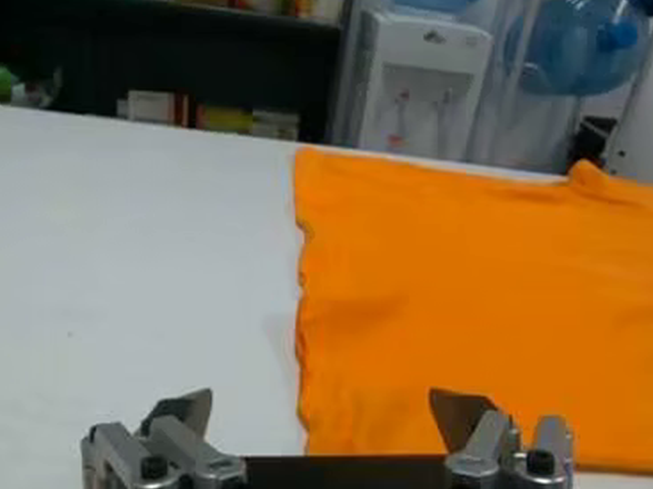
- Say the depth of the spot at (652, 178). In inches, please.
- about 81.7 in
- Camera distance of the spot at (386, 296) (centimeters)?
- about 38.8 cm
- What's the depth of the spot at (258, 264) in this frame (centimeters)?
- about 40.9 cm
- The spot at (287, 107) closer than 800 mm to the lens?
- no
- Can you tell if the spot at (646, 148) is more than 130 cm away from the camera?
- yes
